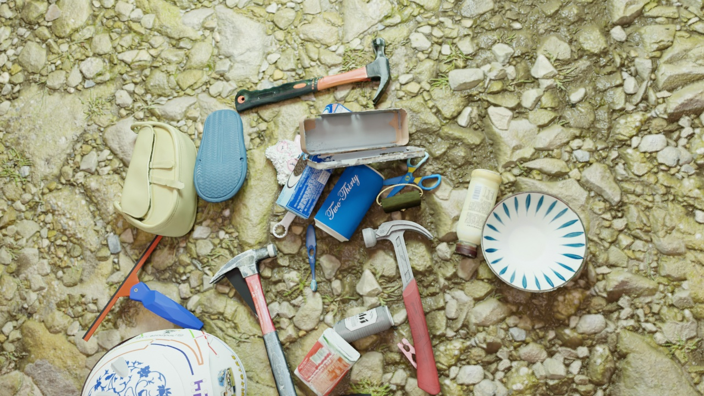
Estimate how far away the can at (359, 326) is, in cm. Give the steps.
Endpoints: (335, 331), (390, 312)
True span ≈ 10.7 cm
Span in the image = √((390 − 335)² + (331 − 312)²) = 58 px
Focal length ≈ 500 px
Depth = focal length × true span ÷ span in the image = 500 × 10.7 ÷ 58 = 92.2 cm
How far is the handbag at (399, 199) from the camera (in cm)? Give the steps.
Endpoints: (375, 200), (422, 192)
True span ≈ 8.6 cm
Span in the image = √((422 − 375)² + (200 − 192)²) = 48 px
Depth = focal length × true span ÷ span in the image = 500 × 8.6 ÷ 48 = 89.6 cm
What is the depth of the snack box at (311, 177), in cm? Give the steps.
Endpoints: (345, 106), (291, 212)
True span ≈ 22.9 cm
Span in the image = √((345 − 291)² + (212 − 106)²) = 119 px
Depth = focal length × true span ÷ span in the image = 500 × 22.9 ÷ 119 = 96.2 cm
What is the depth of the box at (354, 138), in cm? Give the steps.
Endpoints: (307, 161), (424, 149)
True span ≈ 21.8 cm
Span in the image = √((424 − 307)² + (161 − 149)²) = 118 px
Depth = focal length × true span ÷ span in the image = 500 × 21.8 ÷ 118 = 92.4 cm
